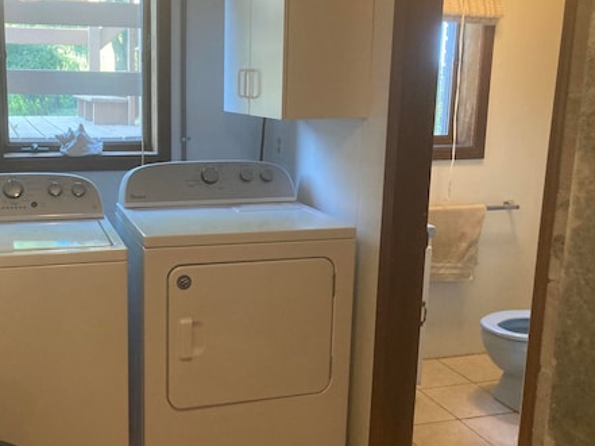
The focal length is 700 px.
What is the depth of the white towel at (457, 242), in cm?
343.0
